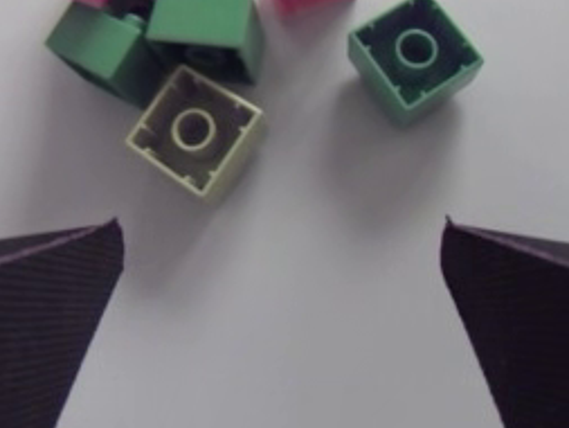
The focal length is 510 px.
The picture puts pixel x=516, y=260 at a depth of 8 centimetres.
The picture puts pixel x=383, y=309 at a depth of 16 centimetres.
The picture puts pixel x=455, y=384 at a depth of 16 centimetres.
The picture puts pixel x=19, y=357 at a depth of 7 centimetres.
